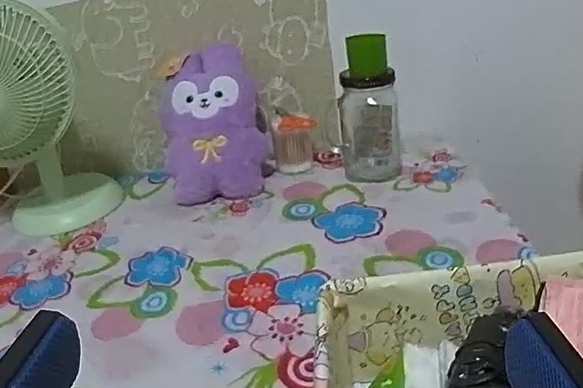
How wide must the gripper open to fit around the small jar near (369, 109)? Edge to edge, the small jar near (369, 109) spans 2.9 inches.
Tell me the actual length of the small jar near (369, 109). The actual length of the small jar near (369, 109) is close to 7.4 inches.
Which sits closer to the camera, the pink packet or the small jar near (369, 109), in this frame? Looking at the pink packet and the small jar near (369, 109), the camera sits closer to the pink packet.
